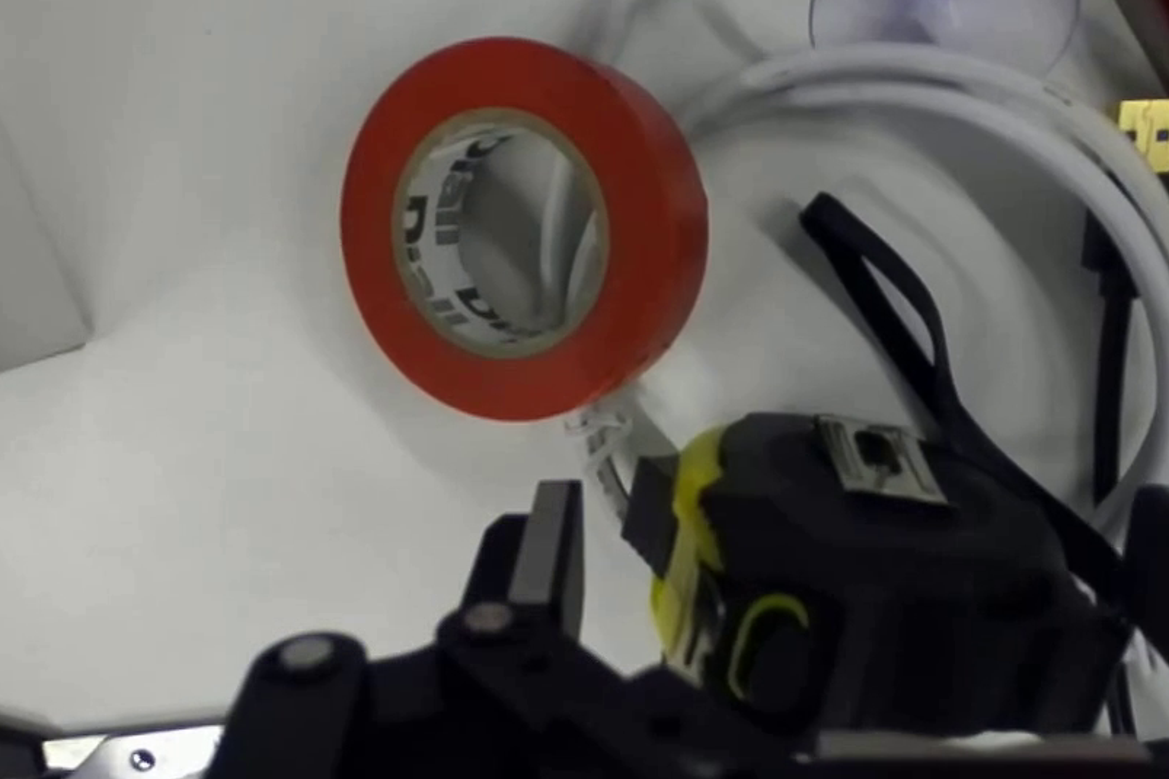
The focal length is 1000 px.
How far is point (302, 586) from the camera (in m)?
0.227
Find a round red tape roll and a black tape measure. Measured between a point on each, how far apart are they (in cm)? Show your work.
Round red tape roll: at (497, 88), depth ≈ 16.7 cm
Black tape measure: at (872, 604), depth ≈ 13.8 cm
Offset across the image ≈ 9.8 cm
Depth offset = 16.7 − 13.8 = 2.9 cm
Straight-line distance = √(offset across the image² + depth offset²) = √(9.8² + 2.9²) = 10.2 cm
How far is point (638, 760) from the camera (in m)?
0.086
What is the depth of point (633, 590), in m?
0.221
